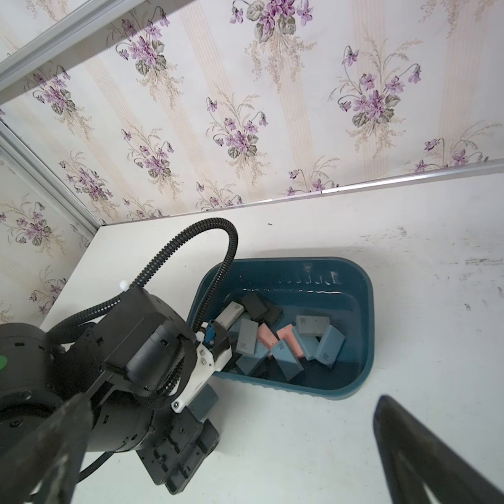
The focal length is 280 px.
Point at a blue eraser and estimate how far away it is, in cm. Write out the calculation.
Location: (329, 347)
Edge pixels: (321, 363), (337, 329)
Size in the image = √((337 − 321)² + (363 − 329)²) = 38 px
Real size ≈ 4.5 cm
Depth = focal length × real size / size in the image = 280 × 4.5 / 38 = 33.2 cm
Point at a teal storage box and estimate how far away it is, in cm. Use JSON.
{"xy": [312, 286], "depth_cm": 42.0}
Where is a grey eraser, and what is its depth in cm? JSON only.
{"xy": [248, 334], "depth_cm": 39.7}
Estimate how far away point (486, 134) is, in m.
0.44
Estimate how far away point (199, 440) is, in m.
0.30
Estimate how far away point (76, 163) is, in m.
0.70
